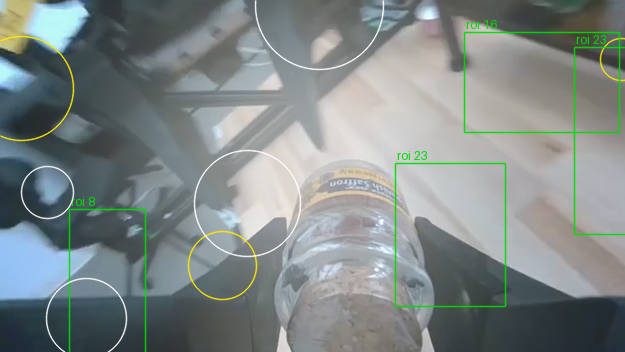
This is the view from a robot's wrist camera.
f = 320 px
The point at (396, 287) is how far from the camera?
~6.7 centimetres
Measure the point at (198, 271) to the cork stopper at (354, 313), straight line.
~181.5 centimetres
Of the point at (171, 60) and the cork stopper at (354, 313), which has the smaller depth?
the cork stopper at (354, 313)
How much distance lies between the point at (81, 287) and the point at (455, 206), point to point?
~282.6 centimetres
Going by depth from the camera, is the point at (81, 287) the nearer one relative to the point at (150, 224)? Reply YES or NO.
NO
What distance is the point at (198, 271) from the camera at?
~169.1 centimetres
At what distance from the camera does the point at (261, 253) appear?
~7.7 centimetres
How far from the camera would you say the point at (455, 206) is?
~36.0 centimetres
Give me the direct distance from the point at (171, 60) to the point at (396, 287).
~14.9 centimetres
